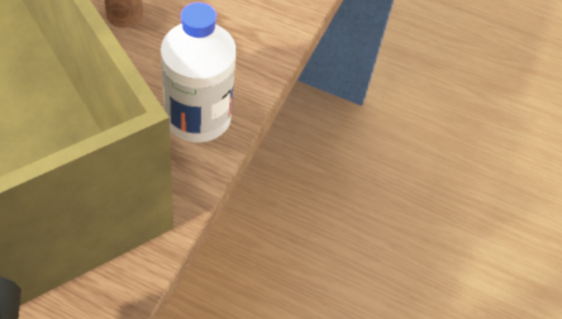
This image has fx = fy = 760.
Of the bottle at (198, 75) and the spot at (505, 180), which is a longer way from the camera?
the spot at (505, 180)
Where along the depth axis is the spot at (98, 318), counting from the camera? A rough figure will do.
about 0.64 metres
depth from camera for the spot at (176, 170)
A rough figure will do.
about 0.72 metres
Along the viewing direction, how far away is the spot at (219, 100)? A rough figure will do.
about 0.70 metres
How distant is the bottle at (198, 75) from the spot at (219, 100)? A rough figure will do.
about 0.05 metres
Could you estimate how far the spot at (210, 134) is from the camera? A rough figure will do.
about 0.74 metres
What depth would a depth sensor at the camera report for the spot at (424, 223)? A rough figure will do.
about 1.45 metres
